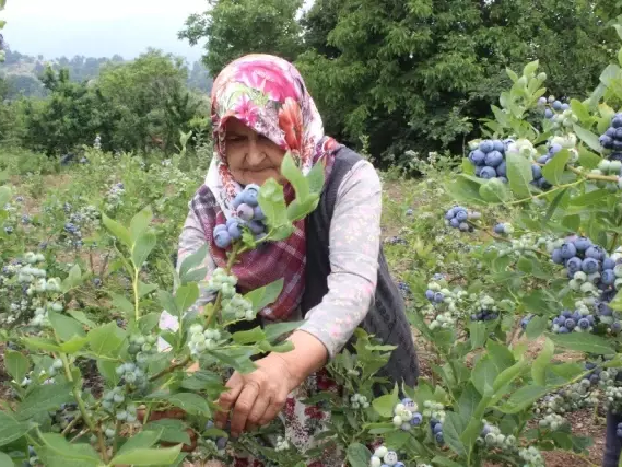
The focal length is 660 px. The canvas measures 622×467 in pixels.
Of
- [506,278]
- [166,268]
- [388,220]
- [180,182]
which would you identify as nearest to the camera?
[506,278]

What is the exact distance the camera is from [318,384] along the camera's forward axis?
5.50ft

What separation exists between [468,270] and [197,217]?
181 centimetres

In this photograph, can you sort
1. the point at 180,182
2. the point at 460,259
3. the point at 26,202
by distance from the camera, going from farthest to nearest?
the point at 26,202 → the point at 180,182 → the point at 460,259

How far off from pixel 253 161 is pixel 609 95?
0.80m

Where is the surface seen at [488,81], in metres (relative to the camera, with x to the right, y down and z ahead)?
(3.91, -3.35, 14.44)

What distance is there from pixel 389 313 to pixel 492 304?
32cm

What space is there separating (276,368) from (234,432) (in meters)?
0.13

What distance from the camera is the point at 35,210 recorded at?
8.55 metres

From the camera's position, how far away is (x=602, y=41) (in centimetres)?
1298

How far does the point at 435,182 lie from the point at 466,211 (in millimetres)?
3502

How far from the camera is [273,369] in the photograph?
44.2 inches

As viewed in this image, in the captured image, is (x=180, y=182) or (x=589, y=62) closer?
(x=180, y=182)

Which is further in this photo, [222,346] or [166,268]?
[166,268]

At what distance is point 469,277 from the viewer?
312cm

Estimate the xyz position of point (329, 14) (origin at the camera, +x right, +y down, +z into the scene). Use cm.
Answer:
(61, -716, 2149)

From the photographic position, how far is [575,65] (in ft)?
47.0

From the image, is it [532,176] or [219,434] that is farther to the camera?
[219,434]

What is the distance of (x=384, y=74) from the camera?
16824mm

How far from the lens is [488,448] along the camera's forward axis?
3.43 feet

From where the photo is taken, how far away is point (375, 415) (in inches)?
50.8

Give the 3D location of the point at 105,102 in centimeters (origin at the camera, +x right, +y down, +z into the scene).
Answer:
(-809, -517, 2595)

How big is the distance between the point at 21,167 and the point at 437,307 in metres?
14.9
